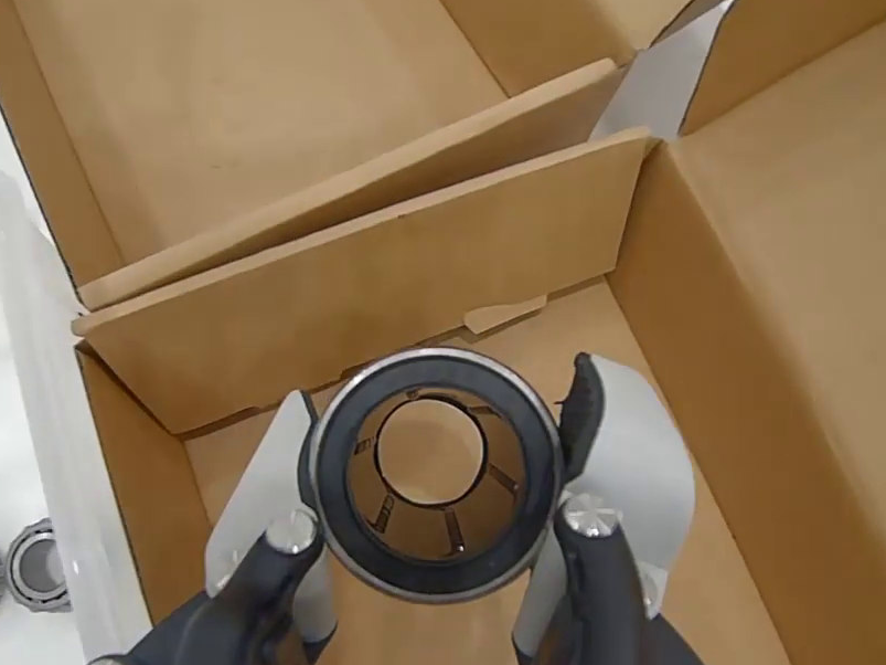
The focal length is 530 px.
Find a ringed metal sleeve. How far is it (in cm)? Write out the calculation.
Location: (334, 487)
Edges: (399, 598), (469, 351)
Apparent span = sqrt((469 - 399)^2 + (598 - 351)^2) = 257 px
Actual span ≈ 5.1 cm
Distance = focal length * actual span / apparent span = 530 * 5.1 / 257 = 10.5 cm
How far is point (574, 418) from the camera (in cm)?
11.0
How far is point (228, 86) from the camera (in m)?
0.252
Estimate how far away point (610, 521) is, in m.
0.084
